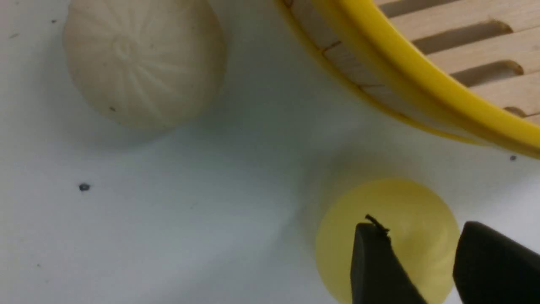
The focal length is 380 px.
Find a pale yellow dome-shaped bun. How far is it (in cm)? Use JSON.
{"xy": [145, 44], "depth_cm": 11.3}
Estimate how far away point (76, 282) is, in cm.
16.2
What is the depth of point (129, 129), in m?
0.153
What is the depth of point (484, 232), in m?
0.107
